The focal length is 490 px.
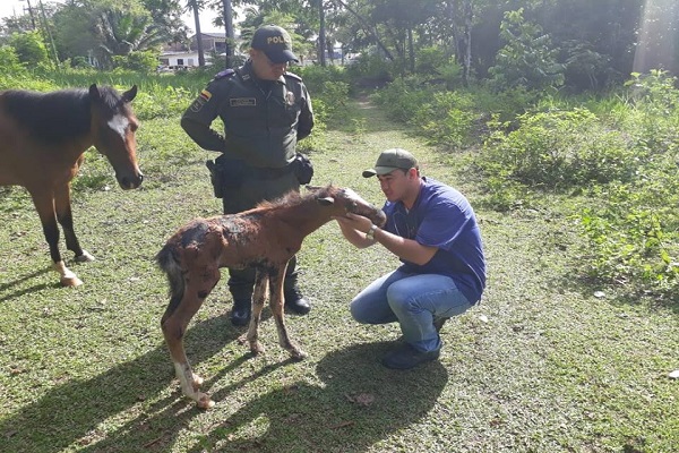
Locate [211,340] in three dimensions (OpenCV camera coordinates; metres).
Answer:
(-0.94, 0.83, 3.59)

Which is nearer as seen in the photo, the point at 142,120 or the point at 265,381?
the point at 265,381

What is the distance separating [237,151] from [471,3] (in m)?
19.0

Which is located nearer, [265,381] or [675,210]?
[265,381]

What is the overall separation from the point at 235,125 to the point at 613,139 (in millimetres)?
6511

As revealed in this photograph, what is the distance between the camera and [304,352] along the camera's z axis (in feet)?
11.1

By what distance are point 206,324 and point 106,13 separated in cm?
3511

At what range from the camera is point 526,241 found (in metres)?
5.36

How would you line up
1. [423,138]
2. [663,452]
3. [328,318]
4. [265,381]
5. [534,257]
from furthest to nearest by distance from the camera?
[423,138] → [534,257] → [328,318] → [265,381] → [663,452]

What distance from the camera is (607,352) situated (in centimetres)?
337

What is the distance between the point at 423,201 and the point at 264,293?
3.93 feet

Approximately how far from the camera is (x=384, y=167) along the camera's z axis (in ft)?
9.78

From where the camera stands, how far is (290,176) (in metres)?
3.74

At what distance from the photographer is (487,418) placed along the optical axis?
2795 millimetres

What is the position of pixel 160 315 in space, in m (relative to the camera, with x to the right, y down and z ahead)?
(-1.43, 0.71, 3.93)

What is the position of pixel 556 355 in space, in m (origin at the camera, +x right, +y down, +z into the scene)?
(1.48, 0.88, 3.35)

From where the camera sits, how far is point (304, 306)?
12.9 ft

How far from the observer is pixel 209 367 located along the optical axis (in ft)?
10.7

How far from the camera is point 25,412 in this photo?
2848 mm

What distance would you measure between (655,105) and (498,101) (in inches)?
186

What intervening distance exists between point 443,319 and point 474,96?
12.3 m

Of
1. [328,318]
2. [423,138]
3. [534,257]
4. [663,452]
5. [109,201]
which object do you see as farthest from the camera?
[423,138]

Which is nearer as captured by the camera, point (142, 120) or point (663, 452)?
point (663, 452)
